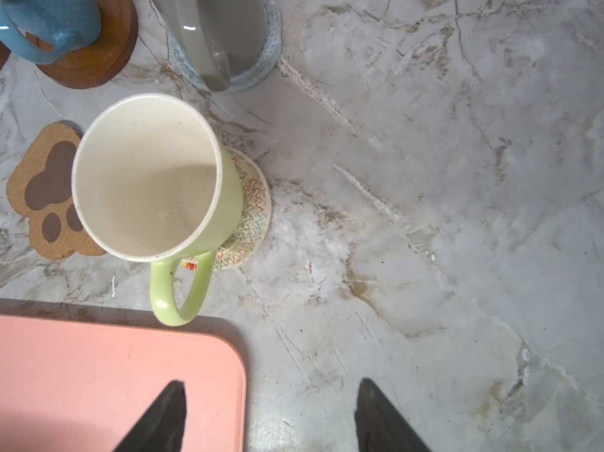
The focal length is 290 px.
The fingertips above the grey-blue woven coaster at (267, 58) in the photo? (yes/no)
No.
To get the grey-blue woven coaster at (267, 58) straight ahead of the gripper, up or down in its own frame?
up
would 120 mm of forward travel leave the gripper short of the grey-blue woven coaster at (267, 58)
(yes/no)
Yes.
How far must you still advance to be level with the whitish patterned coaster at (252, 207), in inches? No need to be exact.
7
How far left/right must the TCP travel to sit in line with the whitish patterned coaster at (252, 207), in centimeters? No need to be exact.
2 to the left
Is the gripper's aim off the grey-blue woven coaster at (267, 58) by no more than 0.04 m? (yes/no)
No.
